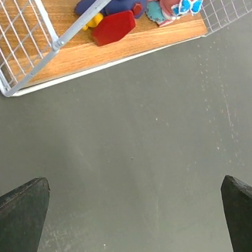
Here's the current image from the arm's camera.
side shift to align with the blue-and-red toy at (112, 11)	1.7 cm to the left
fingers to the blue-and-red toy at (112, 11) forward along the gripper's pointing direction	15.2 cm
